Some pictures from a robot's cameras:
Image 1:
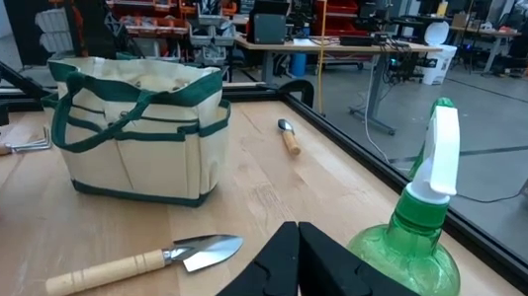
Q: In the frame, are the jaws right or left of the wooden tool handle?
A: right
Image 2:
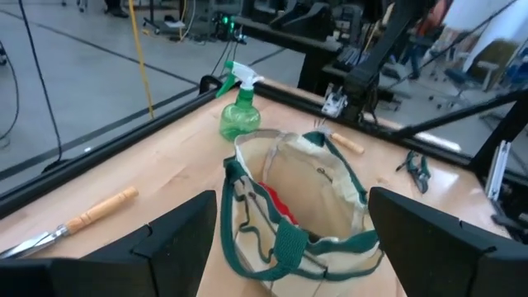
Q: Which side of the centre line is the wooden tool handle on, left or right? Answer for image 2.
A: left
